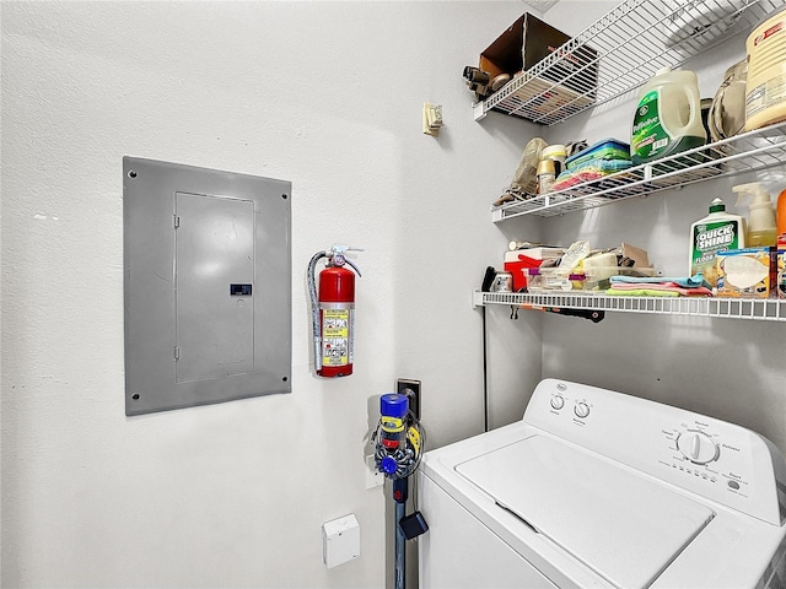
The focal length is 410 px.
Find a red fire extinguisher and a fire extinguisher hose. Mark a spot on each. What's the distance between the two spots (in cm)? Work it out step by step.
Red fire extinguisher: pixel (333, 312), depth ≈ 111.4 cm
Fire extinguisher hose: pixel (315, 307), depth ≈ 113.7 cm
Gap in the image plane ≈ 5.6 cm
Depth gap = 113.7 − 111.4 = 2.3 cm
Total distance = √(gap in the image plane² + depth gap²) = √(5.6² + 2.3²) = 6.1 cm
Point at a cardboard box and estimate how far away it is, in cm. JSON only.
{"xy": [534, 50], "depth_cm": 128.1}
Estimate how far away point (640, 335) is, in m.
1.321
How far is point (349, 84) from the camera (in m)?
1.202
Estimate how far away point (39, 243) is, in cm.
88.0
